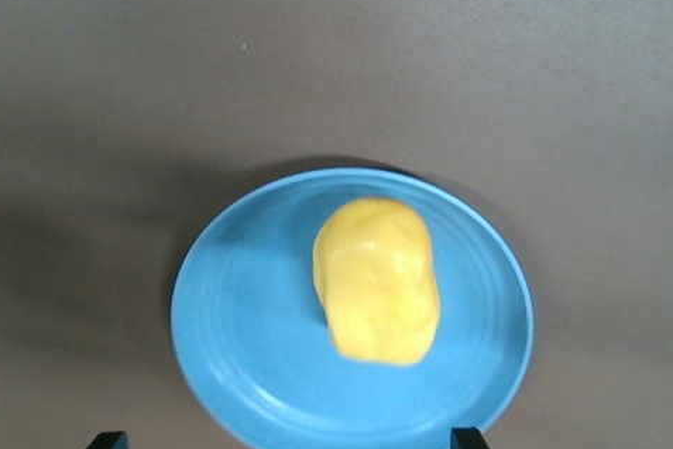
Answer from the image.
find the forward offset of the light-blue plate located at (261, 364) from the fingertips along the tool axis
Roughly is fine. The forward distance from the fingertips along the approach axis to the light-blue plate located at (261, 364) is 164 millimetres.
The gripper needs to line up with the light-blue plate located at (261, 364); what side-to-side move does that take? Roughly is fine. The left/right displacement of the light-blue plate located at (261, 364) relative to the tool tip is 27 millimetres left.
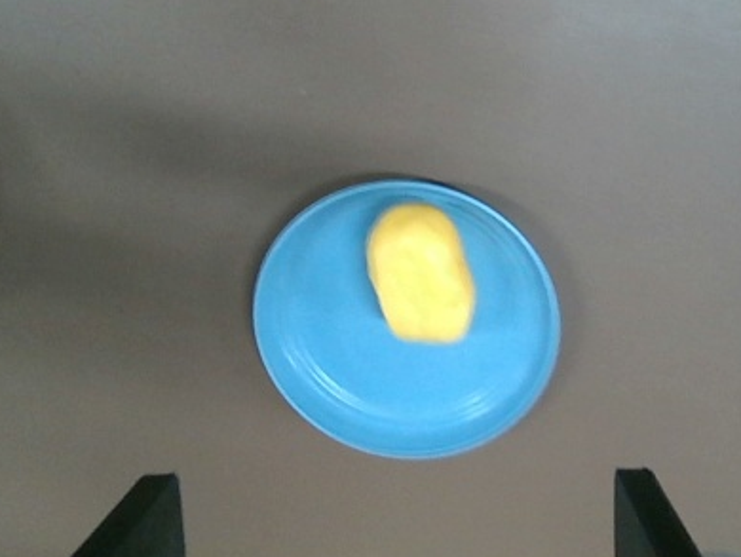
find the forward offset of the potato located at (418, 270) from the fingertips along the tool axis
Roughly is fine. The forward distance from the fingertips along the approach axis to the potato located at (418, 270) is 266 millimetres.
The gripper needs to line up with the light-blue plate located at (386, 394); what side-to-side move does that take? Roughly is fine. The left/right displacement of the light-blue plate located at (386, 394) relative to the tool tip is 28 millimetres left.
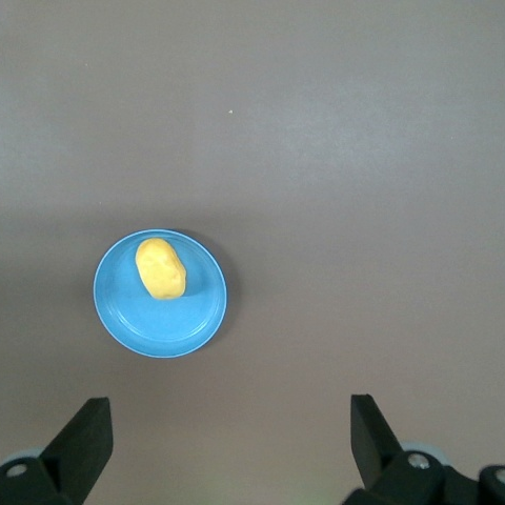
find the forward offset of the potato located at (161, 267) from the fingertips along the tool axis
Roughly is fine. The forward distance from the fingertips along the approach axis to the potato located at (161, 267) is 399 millimetres.
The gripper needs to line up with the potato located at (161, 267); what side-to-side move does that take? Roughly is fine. The left/right displacement of the potato located at (161, 267) relative to the tool tip is 118 millimetres left.
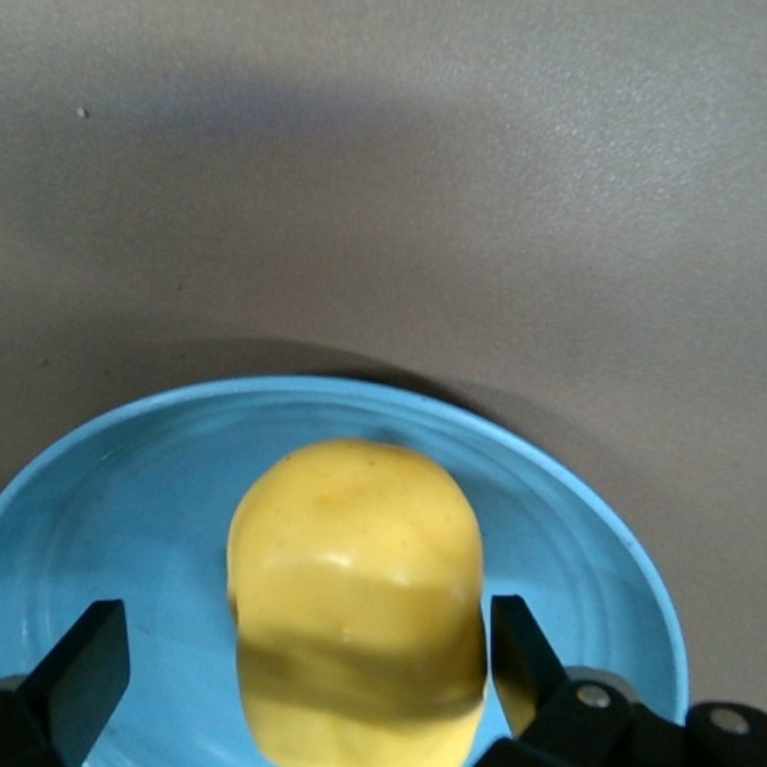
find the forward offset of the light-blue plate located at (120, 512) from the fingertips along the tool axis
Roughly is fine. The forward distance from the fingertips along the approach axis to the light-blue plate located at (120, 512) is 6 millimetres.
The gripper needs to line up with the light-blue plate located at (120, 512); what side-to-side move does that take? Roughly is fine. The left/right displacement of the light-blue plate located at (120, 512) relative to the tool tip is 51 millimetres left.
